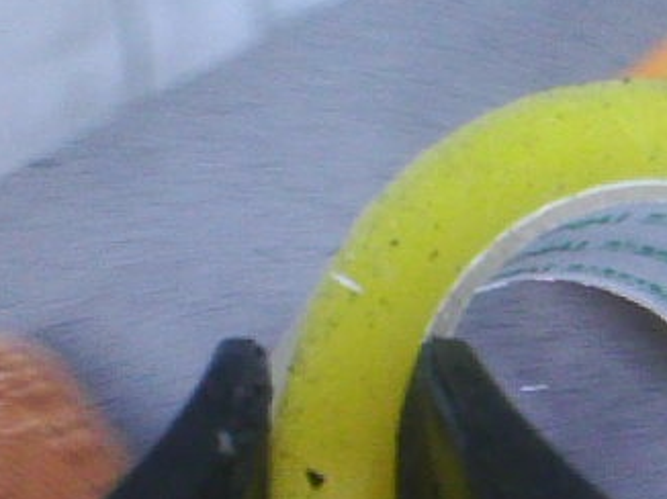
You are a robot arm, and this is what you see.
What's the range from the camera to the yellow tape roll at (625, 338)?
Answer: 0.437 m
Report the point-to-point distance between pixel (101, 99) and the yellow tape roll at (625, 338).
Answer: 0.257 m
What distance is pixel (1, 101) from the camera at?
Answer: 0.421 m
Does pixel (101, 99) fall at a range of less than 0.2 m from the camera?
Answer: No
